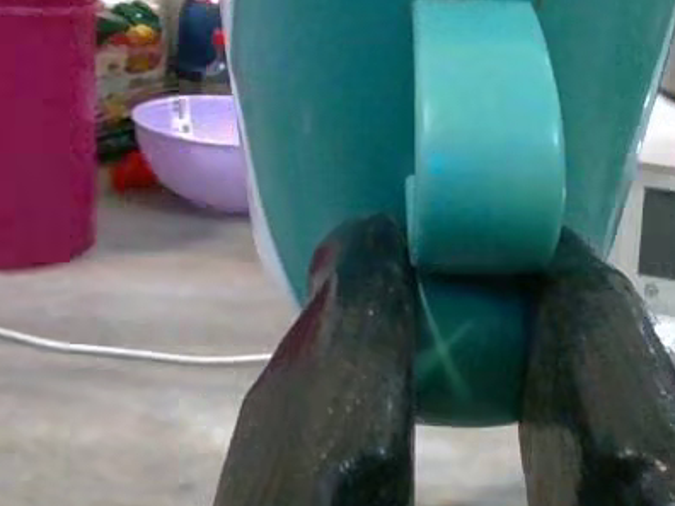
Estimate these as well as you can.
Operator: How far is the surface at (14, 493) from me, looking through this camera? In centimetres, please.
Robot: Depth: 24.5 cm.
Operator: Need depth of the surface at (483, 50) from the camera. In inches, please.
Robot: The depth is 3.0 in.
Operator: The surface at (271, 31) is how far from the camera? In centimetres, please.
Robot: Close to 9.9 cm.
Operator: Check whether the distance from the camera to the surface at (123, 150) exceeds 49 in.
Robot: no
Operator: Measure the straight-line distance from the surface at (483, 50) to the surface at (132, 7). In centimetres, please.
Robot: About 52.5 cm.
